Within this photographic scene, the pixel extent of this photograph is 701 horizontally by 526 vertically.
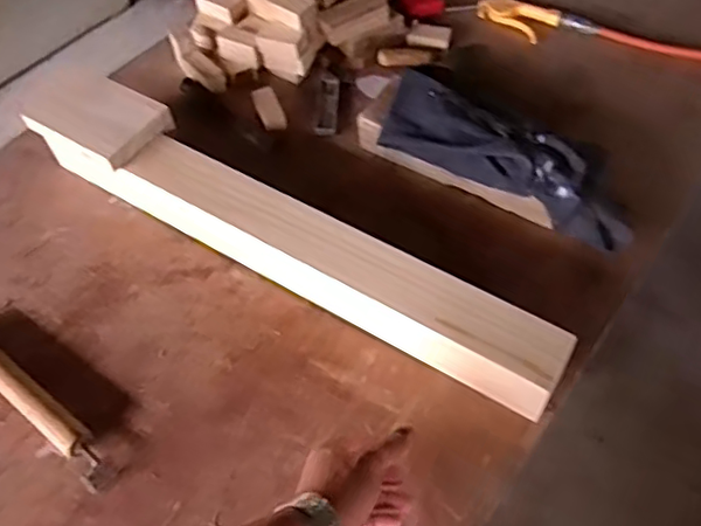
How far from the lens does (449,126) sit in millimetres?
888

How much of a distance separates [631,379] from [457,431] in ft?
3.65

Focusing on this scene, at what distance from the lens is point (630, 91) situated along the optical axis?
3.414 feet

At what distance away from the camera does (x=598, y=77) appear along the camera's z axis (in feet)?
3.47

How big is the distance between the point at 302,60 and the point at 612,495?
1.10 meters

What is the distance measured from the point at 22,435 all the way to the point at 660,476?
1.24 meters

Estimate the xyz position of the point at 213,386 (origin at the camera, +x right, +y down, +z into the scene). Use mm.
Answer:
(-156, 140, 783)

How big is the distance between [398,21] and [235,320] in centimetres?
54.4

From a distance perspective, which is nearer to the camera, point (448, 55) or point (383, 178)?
point (383, 178)

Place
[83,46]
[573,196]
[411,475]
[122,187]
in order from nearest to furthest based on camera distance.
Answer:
[411,475], [573,196], [122,187], [83,46]

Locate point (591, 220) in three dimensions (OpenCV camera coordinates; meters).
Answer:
(0.290, -0.051, 0.790)

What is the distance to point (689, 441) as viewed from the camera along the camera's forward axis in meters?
1.49

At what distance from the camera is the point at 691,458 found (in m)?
1.45

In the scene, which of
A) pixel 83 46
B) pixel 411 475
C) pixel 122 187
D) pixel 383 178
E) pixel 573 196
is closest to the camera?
pixel 411 475

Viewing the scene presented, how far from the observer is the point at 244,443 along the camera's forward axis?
0.73 metres

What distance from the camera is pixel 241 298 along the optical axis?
0.85 metres

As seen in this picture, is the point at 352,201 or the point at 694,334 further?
the point at 694,334

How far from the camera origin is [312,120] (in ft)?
3.26

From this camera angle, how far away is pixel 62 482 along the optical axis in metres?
0.73

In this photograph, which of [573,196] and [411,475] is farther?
[573,196]

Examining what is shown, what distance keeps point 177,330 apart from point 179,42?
0.48m

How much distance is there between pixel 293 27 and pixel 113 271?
0.44 m

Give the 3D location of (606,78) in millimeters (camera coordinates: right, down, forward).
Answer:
(415, -298, 1057)
